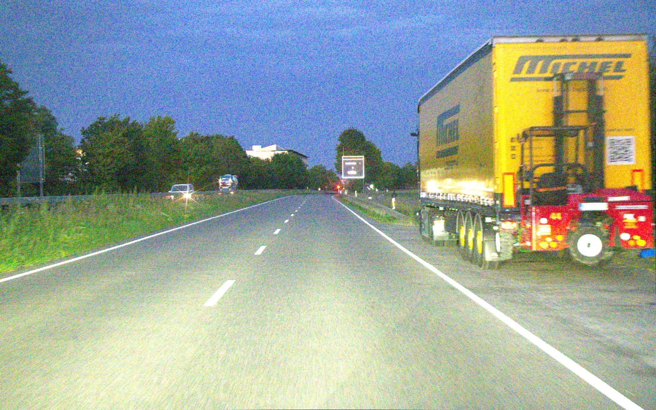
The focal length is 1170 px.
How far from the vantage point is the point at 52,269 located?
68.8 ft

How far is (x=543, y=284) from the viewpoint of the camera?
18.5 metres

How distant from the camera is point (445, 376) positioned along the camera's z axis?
9.46 m

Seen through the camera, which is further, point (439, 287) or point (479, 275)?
point (479, 275)

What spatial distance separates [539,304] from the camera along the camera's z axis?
15.3 m

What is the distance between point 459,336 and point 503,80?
8.00 metres

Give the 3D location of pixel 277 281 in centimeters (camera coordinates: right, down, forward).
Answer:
(-76, 128, 1870)

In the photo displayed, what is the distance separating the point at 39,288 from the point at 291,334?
6.19 metres

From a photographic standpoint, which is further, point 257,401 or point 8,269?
point 8,269

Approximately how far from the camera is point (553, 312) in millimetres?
14343

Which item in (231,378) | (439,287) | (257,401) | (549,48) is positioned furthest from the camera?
(549,48)

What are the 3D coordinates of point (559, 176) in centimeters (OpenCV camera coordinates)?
(365, -39, 1830)

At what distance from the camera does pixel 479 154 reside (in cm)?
2222

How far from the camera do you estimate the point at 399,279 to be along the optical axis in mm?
19200

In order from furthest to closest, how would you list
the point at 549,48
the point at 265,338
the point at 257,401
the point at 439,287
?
1. the point at 549,48
2. the point at 439,287
3. the point at 265,338
4. the point at 257,401

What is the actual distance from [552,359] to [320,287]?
24.5ft

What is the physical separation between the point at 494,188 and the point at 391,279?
2678 millimetres

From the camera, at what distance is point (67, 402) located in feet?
26.4

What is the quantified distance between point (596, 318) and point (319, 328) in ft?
11.4

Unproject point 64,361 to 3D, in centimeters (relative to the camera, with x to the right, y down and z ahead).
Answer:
(-222, 135, 995)

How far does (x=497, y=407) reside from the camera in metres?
8.18

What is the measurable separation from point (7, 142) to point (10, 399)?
6748 centimetres

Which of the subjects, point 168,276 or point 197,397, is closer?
point 197,397
